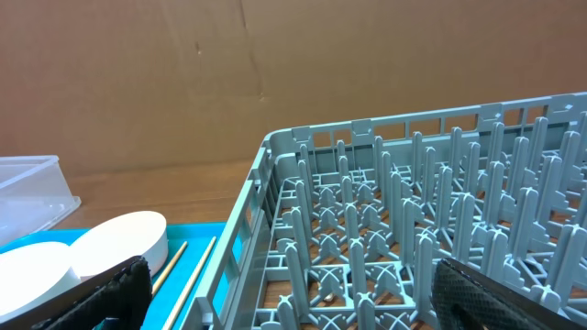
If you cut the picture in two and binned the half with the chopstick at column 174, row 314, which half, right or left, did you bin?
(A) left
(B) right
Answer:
(A)
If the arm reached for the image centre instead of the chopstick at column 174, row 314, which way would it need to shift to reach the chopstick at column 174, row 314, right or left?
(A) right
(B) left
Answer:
(B)
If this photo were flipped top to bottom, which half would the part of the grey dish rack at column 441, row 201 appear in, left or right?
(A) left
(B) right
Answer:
(B)
